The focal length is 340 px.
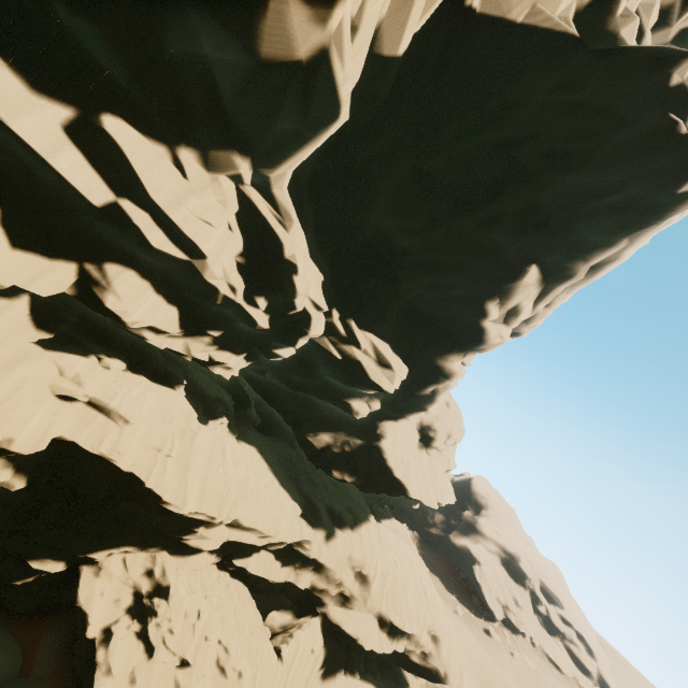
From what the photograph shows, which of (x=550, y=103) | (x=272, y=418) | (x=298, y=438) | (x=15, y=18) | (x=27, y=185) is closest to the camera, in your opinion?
(x=15, y=18)

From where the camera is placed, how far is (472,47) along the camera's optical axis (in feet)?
43.3

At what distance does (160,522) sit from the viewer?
1376 cm

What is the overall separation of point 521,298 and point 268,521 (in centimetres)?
2038

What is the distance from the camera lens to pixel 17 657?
11805 millimetres

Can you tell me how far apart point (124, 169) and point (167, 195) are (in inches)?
35.7

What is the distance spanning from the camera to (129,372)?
12.8m

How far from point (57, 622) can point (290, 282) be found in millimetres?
15663

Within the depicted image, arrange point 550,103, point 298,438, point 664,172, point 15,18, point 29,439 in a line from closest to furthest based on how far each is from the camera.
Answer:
point 15,18 → point 29,439 → point 550,103 → point 664,172 → point 298,438

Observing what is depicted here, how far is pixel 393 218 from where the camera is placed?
1897 centimetres

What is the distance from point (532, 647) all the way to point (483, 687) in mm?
25421

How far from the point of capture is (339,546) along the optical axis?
2325 centimetres

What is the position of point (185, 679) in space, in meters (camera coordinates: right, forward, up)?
(-5.48, 11.90, -11.62)

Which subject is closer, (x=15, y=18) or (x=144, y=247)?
(x=15, y=18)

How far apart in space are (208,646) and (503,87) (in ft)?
84.6

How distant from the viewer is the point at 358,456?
24750 mm

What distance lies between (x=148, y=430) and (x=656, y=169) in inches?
997

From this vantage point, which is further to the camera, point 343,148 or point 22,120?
point 343,148

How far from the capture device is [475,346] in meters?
23.9

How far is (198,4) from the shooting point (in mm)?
5465

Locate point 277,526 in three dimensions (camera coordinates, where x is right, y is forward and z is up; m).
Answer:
(-3.53, 18.34, -9.72)

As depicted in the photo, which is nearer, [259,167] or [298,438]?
[259,167]

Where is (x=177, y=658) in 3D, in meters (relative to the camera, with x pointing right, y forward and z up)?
(-5.90, 12.21, -11.16)
